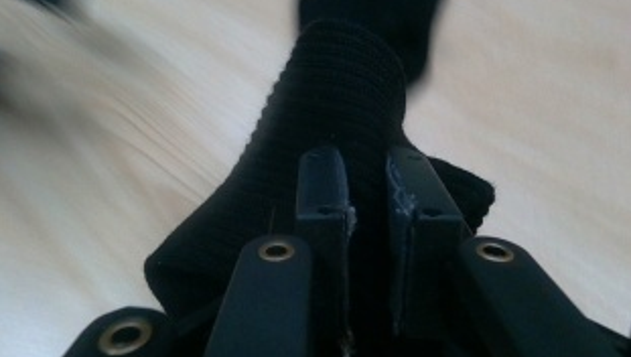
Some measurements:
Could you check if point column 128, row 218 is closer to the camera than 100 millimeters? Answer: no
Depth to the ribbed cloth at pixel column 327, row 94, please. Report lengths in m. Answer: 0.098 meters or so.
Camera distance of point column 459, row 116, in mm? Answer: Somewhere near 229 millimeters.
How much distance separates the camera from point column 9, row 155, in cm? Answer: Approximately 21.9 centimeters.
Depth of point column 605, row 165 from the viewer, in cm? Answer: It's 21.1 centimeters away.
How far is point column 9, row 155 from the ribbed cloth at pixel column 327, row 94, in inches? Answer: About 7.8 inches, straight-line.
